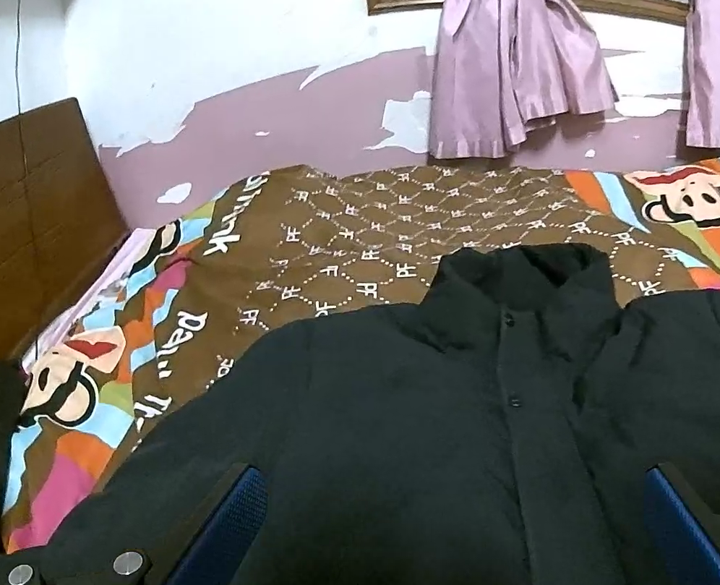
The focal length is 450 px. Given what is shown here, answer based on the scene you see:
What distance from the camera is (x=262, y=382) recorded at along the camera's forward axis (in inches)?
15.56

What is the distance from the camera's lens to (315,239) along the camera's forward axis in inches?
31.07

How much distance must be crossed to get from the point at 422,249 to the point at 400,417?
0.383 meters

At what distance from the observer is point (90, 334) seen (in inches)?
27.90

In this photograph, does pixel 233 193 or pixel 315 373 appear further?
pixel 233 193

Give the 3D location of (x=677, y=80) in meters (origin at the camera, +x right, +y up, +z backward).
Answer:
(0.855, 0.646, -0.919)

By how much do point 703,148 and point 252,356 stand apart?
133.8 cm

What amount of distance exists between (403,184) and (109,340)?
2.272 feet

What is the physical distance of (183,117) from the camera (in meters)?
1.118

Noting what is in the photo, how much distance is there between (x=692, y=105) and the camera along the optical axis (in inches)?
35.76

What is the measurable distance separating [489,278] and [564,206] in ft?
0.951

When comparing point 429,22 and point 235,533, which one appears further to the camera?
point 429,22

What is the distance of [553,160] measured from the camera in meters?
1.095

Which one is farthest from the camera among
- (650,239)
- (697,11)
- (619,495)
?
(697,11)

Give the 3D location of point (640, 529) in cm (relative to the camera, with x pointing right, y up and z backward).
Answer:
(18.6, -16.1, -22.4)

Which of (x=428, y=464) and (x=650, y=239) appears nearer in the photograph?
(x=428, y=464)

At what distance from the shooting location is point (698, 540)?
5.7 centimetres

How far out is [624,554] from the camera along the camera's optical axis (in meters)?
0.216

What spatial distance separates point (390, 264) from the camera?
24.41 inches

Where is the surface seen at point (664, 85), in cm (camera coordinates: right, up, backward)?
(81.3, 62.2, -93.6)

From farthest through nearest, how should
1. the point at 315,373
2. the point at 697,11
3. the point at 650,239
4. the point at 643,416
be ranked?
1. the point at 697,11
2. the point at 650,239
3. the point at 315,373
4. the point at 643,416

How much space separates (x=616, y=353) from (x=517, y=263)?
0.168 metres

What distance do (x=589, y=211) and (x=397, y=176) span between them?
502 mm
